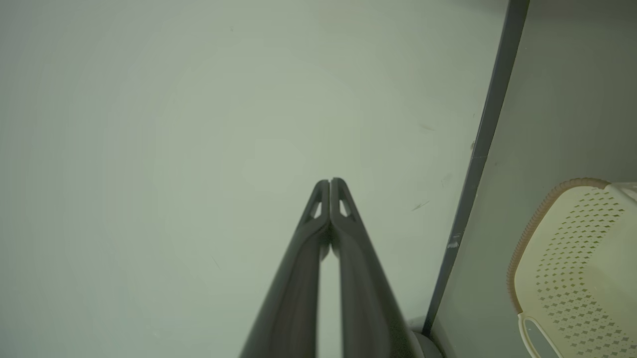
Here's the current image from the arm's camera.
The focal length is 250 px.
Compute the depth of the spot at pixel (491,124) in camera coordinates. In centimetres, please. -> approximately 60.3 cm
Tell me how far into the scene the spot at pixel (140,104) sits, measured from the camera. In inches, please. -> approximately 19.4 in
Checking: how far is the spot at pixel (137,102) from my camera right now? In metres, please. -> approximately 0.491 m
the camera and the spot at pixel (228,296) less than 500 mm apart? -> nope
